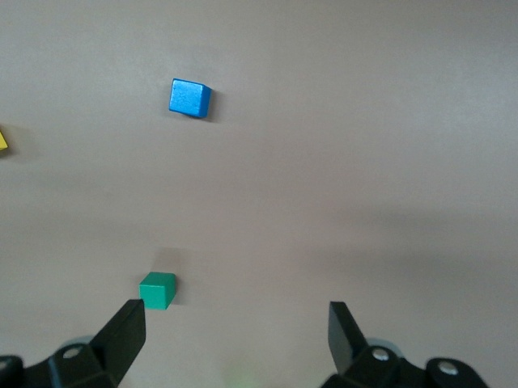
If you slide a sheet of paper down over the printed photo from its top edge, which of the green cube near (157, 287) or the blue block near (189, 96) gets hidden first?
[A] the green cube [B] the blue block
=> [B] the blue block
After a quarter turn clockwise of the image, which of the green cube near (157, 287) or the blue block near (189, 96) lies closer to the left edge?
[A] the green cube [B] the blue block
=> [A] the green cube
